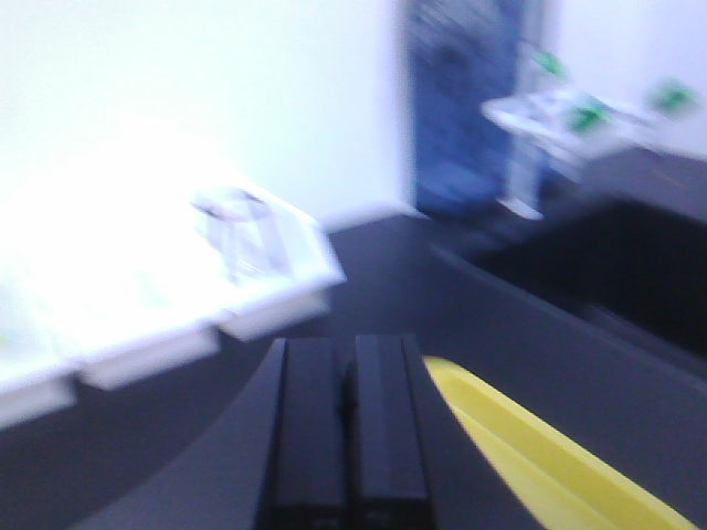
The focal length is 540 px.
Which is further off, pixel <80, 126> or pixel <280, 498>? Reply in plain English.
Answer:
The more distant is pixel <80, 126>.
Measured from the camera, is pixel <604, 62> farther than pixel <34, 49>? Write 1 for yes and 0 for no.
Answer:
1
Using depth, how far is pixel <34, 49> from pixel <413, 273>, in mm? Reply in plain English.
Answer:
~571 mm
